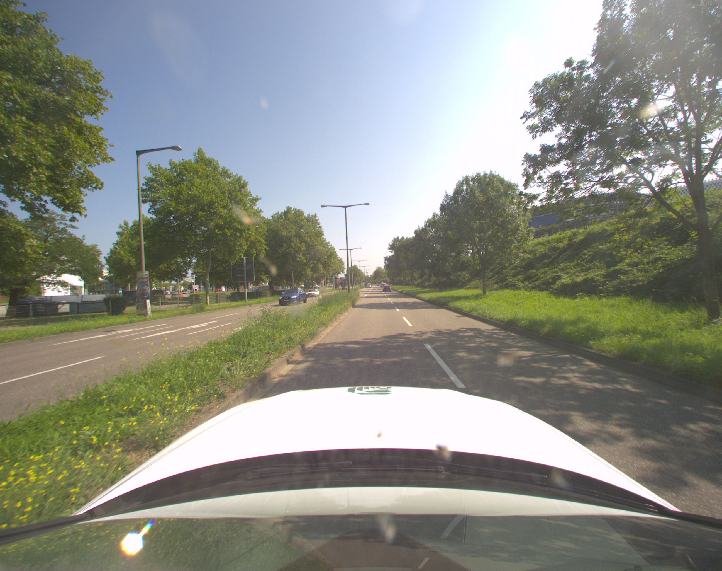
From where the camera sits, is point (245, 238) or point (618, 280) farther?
point (245, 238)

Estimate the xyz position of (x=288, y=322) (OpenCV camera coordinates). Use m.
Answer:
(-2.25, 1.11, 7.80)

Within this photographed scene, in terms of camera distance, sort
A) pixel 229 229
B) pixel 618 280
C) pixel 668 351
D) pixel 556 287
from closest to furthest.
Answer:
1. pixel 668 351
2. pixel 618 280
3. pixel 556 287
4. pixel 229 229

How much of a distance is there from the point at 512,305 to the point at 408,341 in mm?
8345

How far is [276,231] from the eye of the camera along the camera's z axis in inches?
1693

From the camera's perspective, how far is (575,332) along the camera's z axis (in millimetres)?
6415

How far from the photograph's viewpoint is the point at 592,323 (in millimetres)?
7378

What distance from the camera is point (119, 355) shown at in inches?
259

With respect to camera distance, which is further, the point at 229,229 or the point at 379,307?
the point at 229,229

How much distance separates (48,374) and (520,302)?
54.2ft

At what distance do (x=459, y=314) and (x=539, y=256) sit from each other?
15.4 m

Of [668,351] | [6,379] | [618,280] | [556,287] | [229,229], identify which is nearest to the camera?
[668,351]

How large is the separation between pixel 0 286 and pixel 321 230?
34580 millimetres

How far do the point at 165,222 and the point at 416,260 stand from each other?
27310 millimetres

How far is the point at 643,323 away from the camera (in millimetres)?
7388

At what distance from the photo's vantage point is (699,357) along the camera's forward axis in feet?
11.9

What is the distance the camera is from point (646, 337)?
5964 millimetres

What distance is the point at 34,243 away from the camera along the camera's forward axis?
1246cm

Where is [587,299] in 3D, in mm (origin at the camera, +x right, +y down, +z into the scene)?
(9898, 675, 12049)

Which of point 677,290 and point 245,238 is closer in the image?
point 677,290

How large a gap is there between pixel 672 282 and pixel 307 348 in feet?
43.9

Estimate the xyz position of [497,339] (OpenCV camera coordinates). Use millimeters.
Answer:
(3537, 1471, 7272)

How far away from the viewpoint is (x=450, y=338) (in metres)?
7.57
